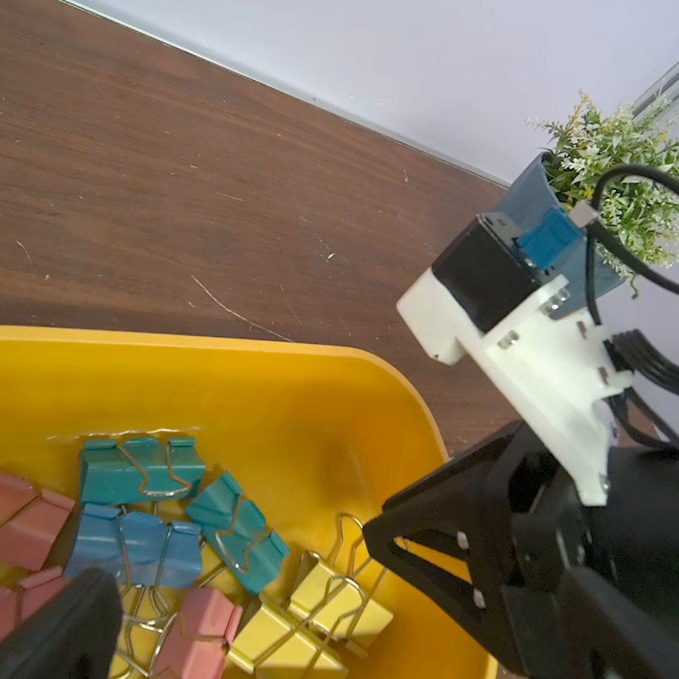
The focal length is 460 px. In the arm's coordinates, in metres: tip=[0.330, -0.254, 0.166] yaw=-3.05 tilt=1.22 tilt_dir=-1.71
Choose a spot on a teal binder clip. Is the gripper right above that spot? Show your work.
Teal binder clip: at (135, 469)
Going straight down, the gripper lands at: (144, 650)
Gap right in the image ≈ -0.024 m
Gap up in the image ≈ 0.061 m
Image right, in the arm's axes = (cos(yaw), sin(yaw)) = (cos(-3.05), sin(-3.05)) = (-0.996, -0.091)
Image up, in the arm's axes = (-sin(yaw), cos(yaw)) = (0.091, -0.996)
Move = gap right * image right + gap up * image up = -0.024 * (-0.996, -0.091) + 0.061 * (0.091, -0.996) = (0.029, -0.059) m
Target = tip + move = (0.330, -0.254) + (0.029, -0.059) = (0.359, -0.313) m
Distance to move = sqrt(0.029^2 + (-0.059)^2) = 0.066 m
Lined up (within 0.02 m)? 0.066 >= 0.02, so no
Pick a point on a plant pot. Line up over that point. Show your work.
Plant pot: at (550, 240)
Going straight down, the gripper lands at: (144, 650)
Gap right in the image ≈ 0.058 m
Gap up in the image ≈ 0.092 m
Image right, in the arm's axes = (cos(yaw), sin(yaw)) = (cos(-3.05), sin(-3.05)) = (-0.996, -0.091)
Image up, in the arm's axes = (-sin(yaw), cos(yaw)) = (0.091, -0.996)
Move = gap right * image right + gap up * image up = 0.058 * (-0.996, -0.091) + 0.092 * (0.091, -0.996) = (-0.049, -0.097) m
Target = tip + move = (0.330, -0.254) + (-0.049, -0.097) = (0.281, -0.351) m
Distance to move = sqrt((-0.049)^2 + (-0.097)^2) = 0.109 m
Lined up already (within 0.02 m)? 0.109 >= 0.02, so no
